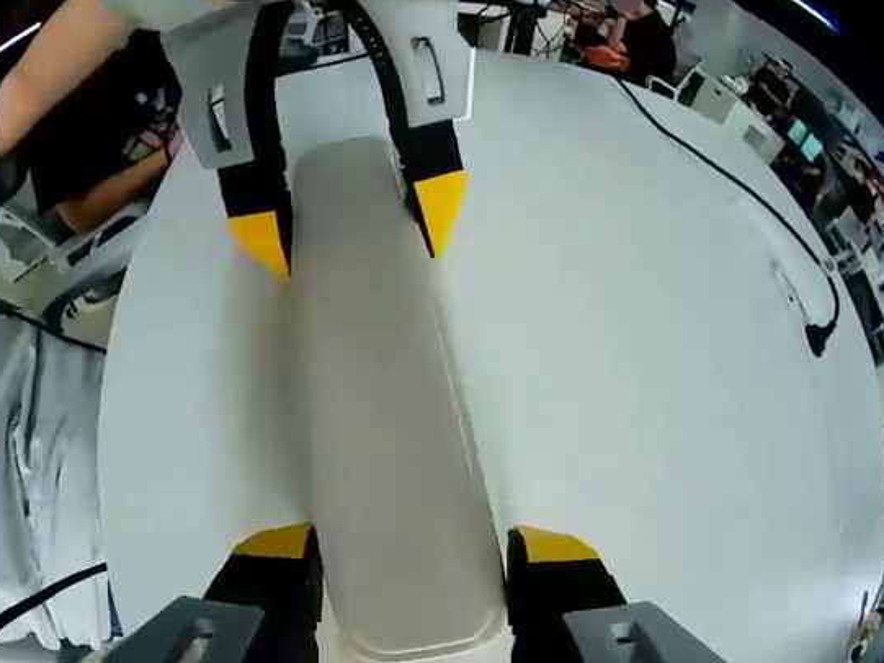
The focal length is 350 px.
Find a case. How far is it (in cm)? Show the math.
Pixel: (389, 441)
Edges: (305, 417), (455, 383)
Size in pixels = √((455 - 305)² + (417 - 383)²) = 154 px
True size ≈ 5.0 cm
Distance = focal length × true size / size in pixels = 350 × 5.0 / 154 = 11.4 cm
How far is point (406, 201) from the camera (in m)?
0.134
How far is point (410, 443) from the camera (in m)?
0.103
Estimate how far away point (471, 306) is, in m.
0.157
